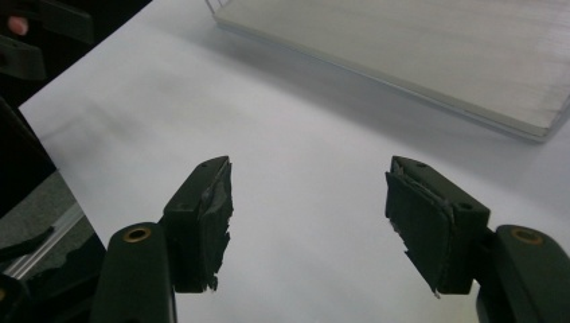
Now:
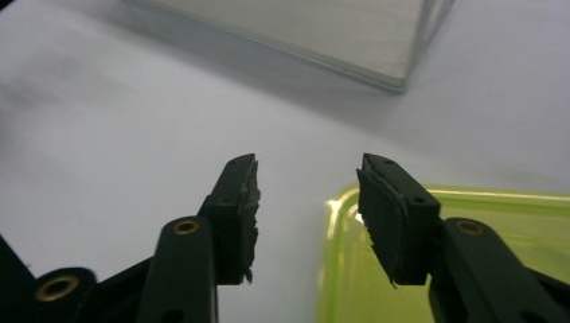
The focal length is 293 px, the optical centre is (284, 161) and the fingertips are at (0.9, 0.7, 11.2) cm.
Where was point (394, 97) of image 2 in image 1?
[533, 148]
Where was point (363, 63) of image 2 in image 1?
[493, 107]
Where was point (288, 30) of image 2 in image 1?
[398, 64]
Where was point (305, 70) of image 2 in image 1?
[419, 109]
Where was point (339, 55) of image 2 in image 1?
[461, 96]
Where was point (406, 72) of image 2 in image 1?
[552, 119]
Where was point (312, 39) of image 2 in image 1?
[428, 76]
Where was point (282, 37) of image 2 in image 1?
[393, 71]
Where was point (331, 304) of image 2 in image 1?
out of view
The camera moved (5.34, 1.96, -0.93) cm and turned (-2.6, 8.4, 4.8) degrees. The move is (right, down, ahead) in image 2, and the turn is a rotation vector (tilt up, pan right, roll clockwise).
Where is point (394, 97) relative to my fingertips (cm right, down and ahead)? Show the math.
Same point in image 1: (533, 148)
Lens distortion: small
Corrected for the turn = (533, 148) rotated by (2.6, -8.4, -4.8) degrees = (465, 120)
Parallax in x = 465 - 394 = 71 px
Pixels from centre = 465 - 284 = 181 px
Depth = (focal length · move right - pixels from centre · move ahead) / parallax = (293 · 5.34 - 181 · (-0.93)) / 71 = (1564.62 - (-168.33)) / 71 = 1732.95 / 71 = 24.4 cm
Right of the camera = (x - centre x) · depth / focal length = (394 - 284) · 24.4 / 293 = 9.2 cm
Down from the camera = (y - centre y) · depth / focal length = (97 - 161) · 24.4 / 293 = -5.3 cm
From the fingertips = (right, down, depth) - fingertips = (9.2, -5.3, 24.4) - (0.9, 0.7, 11.2) = (8.3, -6.0, 13.2) cm
Would the fingertips close on that exact spot? no
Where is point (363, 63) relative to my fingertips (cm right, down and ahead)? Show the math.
Same point in image 1: (493, 107)
Lens distortion: small
Corrected for the turn = (493, 107) rotated by (2.6, -8.4, -4.8) degrees = (430, 84)
Parallax in x = 430 - 363 = 67 px
Pixels from centre = 430 - 284 = 146 px
Depth = (focal length · move right - pixels from centre · move ahead) / parallax = (293 · 5.34 - 146 · (-0.93)) / 67 = (1564.62 - (-135.78)) / 67 = 1700.4 / 67 = 25.4 cm
Right of the camera = (x - centre x) · depth / focal length = (363 - 284) · 25.4 / 293 = 6.8 cm
Down from the camera = (y - centre y) · depth / focal length = (63 - 161) · 25.4 / 293 = -8.5 cm
From the fingertips = (right, down, depth) - fingertips = (6.8, -8.5, 25.4) - (0.9, 0.7, 11.2) = (5.9, -9.2, 14.2) cm
Would the fingertips close on that exact spot? no
